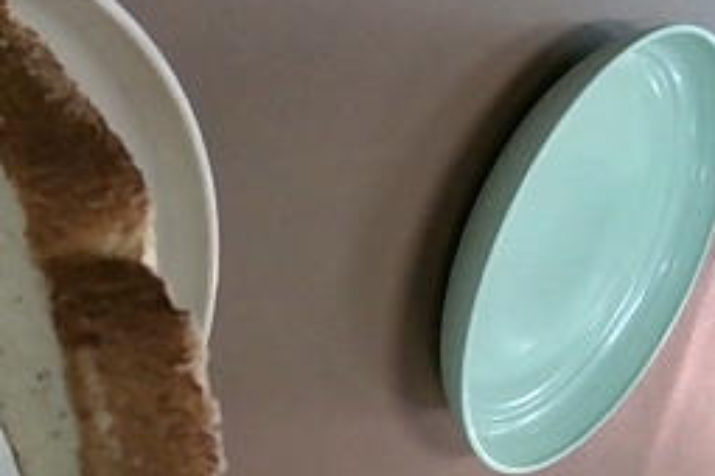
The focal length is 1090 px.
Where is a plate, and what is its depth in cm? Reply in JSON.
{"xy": [595, 217], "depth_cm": 47.3}
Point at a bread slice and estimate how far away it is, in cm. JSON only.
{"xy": [96, 359], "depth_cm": 12.1}
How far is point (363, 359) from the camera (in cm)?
39.7
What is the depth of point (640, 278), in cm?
51.3
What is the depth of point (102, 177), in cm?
13.7
